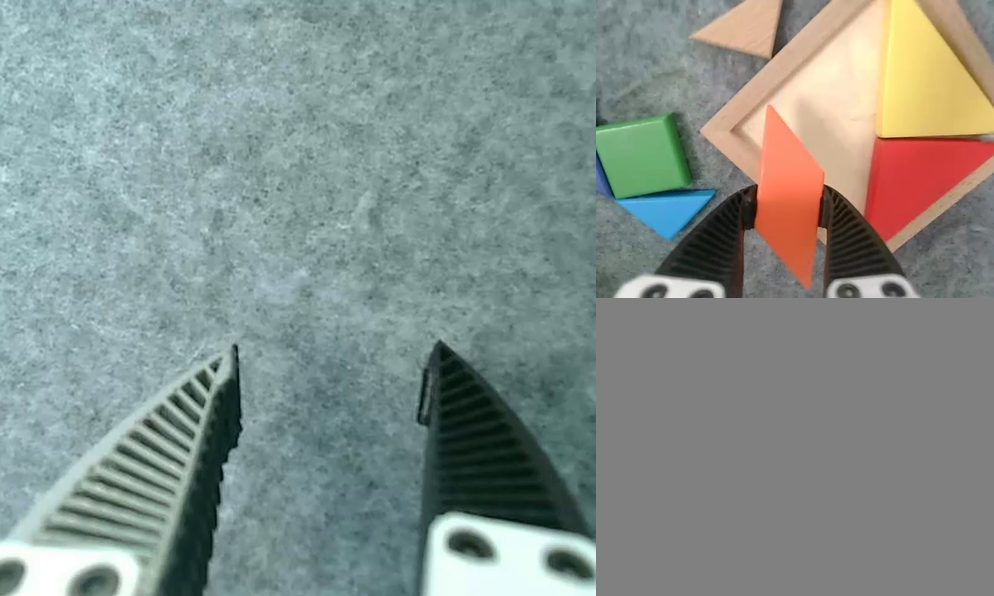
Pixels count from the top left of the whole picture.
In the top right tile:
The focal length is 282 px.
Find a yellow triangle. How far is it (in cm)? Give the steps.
Pixel: (925, 80)
Endpoints: (934, 26), (934, 136)
Size in pixels = 136 - 26 = 110 px
Actual size ≈ 5.3 cm
Depth = focal length · actual size / size in pixels = 282 · 5.3 / 110 = 13.6 cm
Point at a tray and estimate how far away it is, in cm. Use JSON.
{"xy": [826, 112], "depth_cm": 14.3}
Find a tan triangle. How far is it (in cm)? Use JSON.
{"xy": [748, 28], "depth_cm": 12.2}
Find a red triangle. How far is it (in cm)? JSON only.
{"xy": [919, 180], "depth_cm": 15.3}
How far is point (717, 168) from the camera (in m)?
0.147
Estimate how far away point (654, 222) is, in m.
0.144
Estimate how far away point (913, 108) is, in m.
0.140
